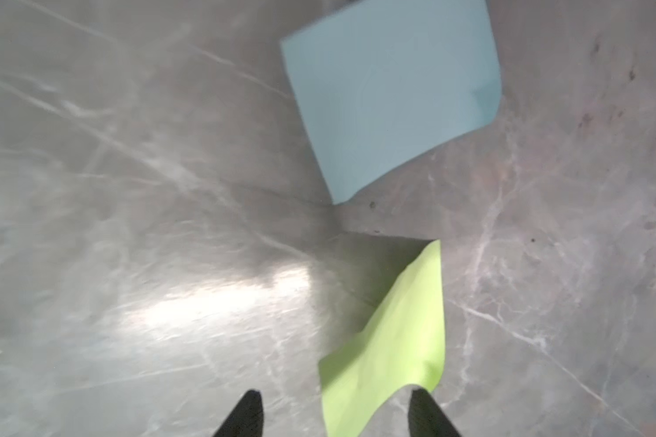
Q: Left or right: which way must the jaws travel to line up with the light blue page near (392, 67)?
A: right
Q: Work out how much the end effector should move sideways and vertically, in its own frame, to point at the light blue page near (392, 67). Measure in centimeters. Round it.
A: 2 right and 9 up
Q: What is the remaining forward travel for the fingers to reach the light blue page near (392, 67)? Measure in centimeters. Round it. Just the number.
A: 6
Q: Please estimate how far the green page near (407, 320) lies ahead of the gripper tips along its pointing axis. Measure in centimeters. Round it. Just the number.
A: 5
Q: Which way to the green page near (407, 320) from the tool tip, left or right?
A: right
